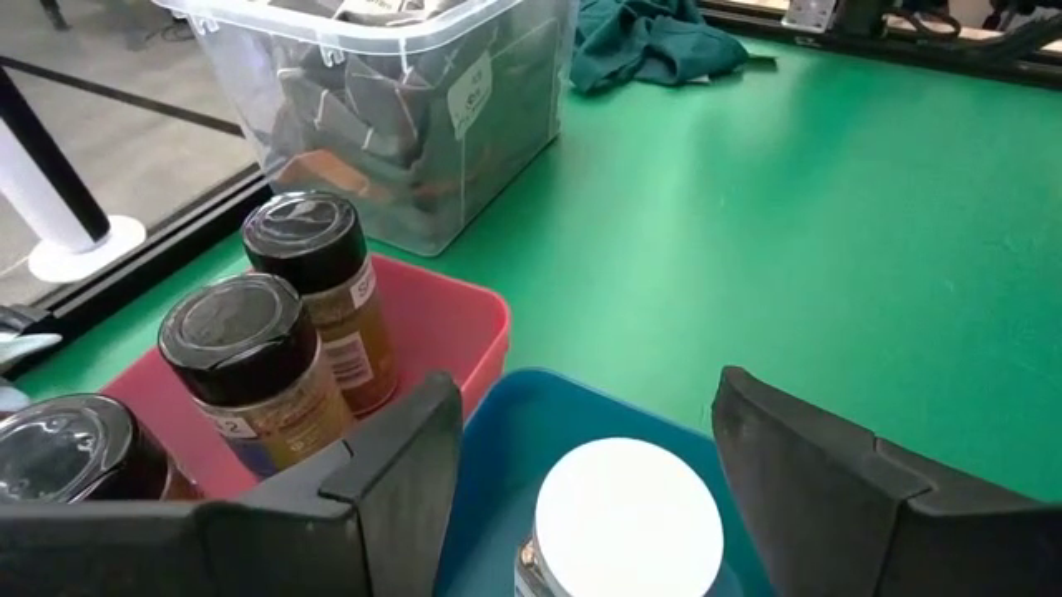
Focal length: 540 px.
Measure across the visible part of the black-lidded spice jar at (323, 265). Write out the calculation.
True span ≈ 10.0 cm
Endpoints: (276, 196), (395, 371)
Span in the image = √((395 - 276)² + (371 - 196)²) = 212 px
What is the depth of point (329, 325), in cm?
22.4
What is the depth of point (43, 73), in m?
2.53
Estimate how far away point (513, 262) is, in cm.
36.5
